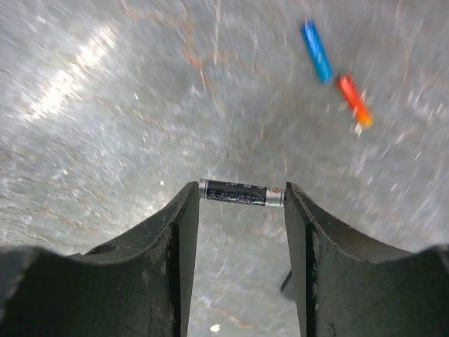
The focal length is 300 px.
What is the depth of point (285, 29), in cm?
21.1
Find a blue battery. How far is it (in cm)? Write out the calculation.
Pixel: (308, 29)
Endpoints: (305, 20), (328, 81)
Apparent size = sqrt((328 - 305)^2 + (81 - 20)^2) = 65 px
True size: about 4.5 cm
Depth = focal length * true size / apparent size = 300 * 4.5 / 65 = 20.8 cm
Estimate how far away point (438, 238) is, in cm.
28.3
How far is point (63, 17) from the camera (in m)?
0.182
